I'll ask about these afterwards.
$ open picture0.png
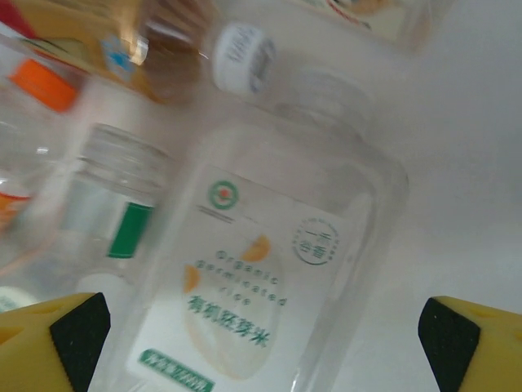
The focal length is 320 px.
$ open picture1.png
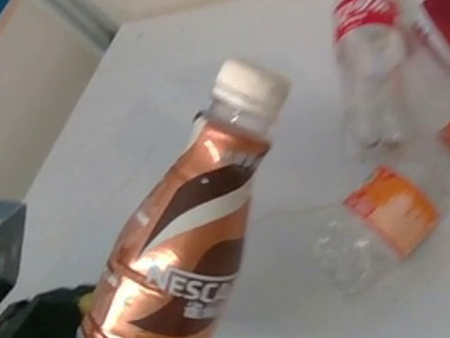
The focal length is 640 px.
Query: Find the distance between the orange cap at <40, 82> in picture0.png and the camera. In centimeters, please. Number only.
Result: 17.6
